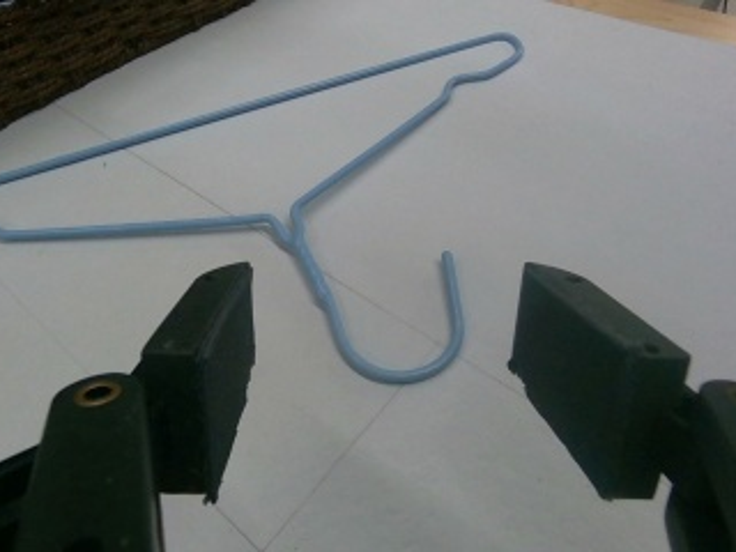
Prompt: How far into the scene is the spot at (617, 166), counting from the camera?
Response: The depth is 25.4 cm.

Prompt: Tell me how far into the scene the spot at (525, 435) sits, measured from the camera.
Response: I'd say 16.6 cm.

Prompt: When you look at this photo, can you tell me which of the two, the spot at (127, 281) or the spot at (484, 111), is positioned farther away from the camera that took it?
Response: The farther one is the spot at (484, 111).

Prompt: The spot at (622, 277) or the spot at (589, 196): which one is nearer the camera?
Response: It looks like the spot at (622, 277) is nearer.

